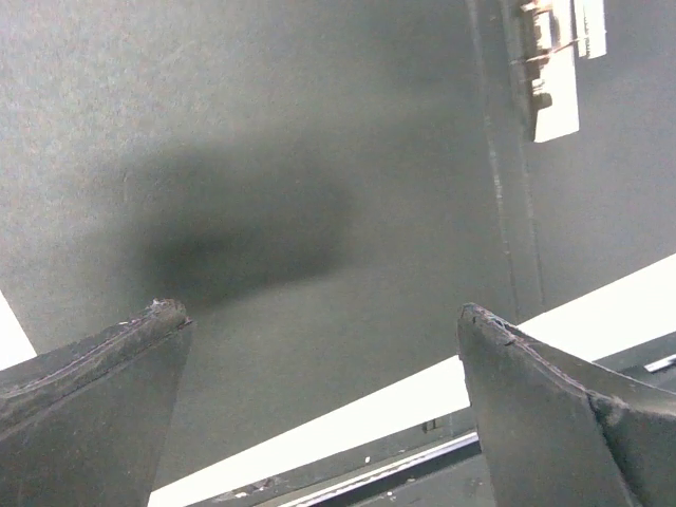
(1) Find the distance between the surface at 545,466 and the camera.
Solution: Approximately 0.085 metres.
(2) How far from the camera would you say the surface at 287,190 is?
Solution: Approximately 0.210 metres.
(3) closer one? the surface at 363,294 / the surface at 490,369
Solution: The surface at 490,369.
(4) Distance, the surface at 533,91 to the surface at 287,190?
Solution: Approximately 0.140 metres.
